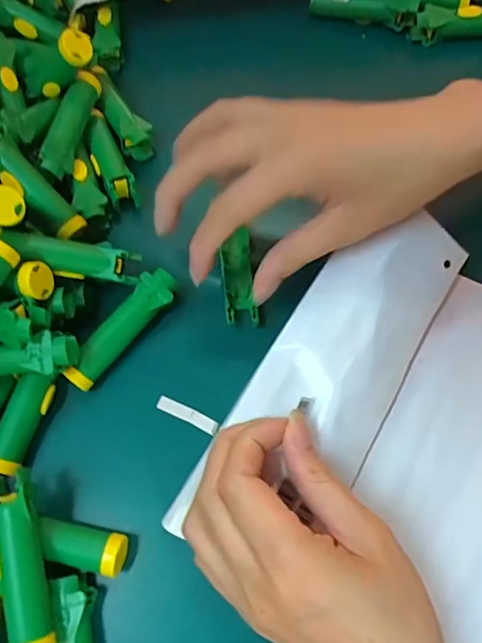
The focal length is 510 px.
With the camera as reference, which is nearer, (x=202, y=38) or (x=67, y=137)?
(x=67, y=137)

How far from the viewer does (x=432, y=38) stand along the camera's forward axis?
37.9 centimetres

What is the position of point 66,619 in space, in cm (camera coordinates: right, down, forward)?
(-8.2, 13.9, 24.0)

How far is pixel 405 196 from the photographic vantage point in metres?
0.237

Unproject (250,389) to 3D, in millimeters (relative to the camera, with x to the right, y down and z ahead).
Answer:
(5, 36, 269)

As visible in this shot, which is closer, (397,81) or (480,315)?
(480,315)

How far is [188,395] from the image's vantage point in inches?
11.64

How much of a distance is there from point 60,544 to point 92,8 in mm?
363

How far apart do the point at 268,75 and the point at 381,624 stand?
405mm

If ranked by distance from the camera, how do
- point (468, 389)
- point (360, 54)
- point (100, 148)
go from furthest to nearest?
point (360, 54)
point (100, 148)
point (468, 389)

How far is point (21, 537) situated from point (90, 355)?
0.097m

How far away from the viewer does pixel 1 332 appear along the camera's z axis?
0.259m

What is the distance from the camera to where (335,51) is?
41.2 centimetres

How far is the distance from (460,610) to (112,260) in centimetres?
25.2

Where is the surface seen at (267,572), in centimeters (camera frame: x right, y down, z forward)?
(1.0, 9.8, 20.0)

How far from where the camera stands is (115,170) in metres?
0.330

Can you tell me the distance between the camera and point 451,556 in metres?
0.259

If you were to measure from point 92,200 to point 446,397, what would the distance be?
248 millimetres

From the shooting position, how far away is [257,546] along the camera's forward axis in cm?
20.5

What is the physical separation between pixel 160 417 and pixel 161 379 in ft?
0.071

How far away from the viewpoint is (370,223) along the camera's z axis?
0.247 metres

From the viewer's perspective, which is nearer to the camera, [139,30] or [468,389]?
[468,389]

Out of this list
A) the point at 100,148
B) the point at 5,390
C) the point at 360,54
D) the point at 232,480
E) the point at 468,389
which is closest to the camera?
the point at 232,480
